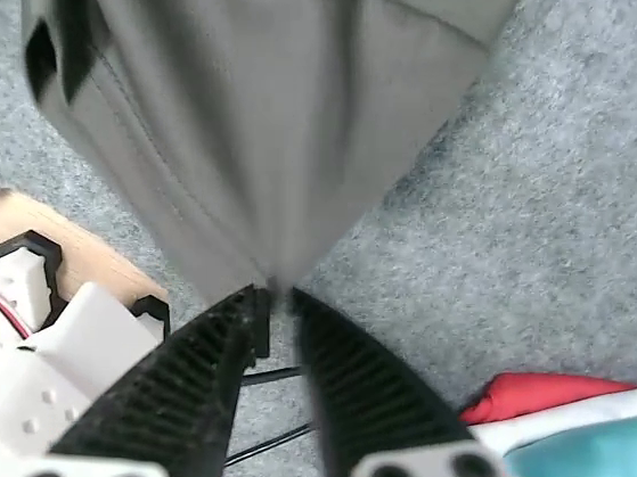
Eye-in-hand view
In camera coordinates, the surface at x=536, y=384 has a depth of 9.0 inches.
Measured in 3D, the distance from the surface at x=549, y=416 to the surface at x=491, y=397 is 1.0 inches.
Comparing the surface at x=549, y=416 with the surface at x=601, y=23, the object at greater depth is the surface at x=549, y=416.
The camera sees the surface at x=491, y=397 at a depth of 9.1 inches.
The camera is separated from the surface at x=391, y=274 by 8.2 inches.
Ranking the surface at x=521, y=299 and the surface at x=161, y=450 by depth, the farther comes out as the surface at x=521, y=299.
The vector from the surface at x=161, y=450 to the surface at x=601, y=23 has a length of 7.1 inches.
